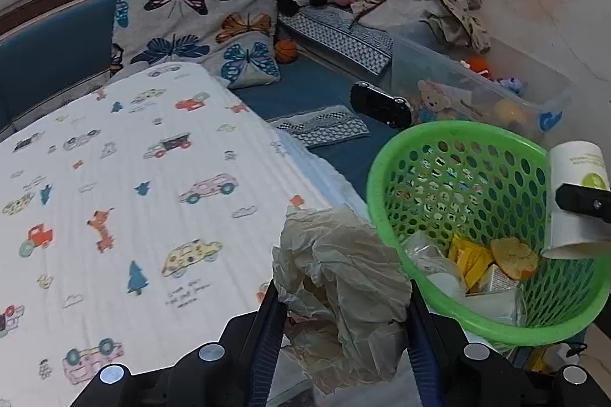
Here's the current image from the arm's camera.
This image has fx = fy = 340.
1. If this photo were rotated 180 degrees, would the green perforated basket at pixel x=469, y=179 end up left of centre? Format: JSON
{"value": "yes"}
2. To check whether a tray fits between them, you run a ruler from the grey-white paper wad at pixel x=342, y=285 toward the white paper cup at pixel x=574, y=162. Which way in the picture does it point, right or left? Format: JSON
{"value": "right"}
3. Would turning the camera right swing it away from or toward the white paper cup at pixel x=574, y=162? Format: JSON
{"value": "toward"}
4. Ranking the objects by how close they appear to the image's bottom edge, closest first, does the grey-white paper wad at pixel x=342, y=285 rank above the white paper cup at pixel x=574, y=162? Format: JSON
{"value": "yes"}
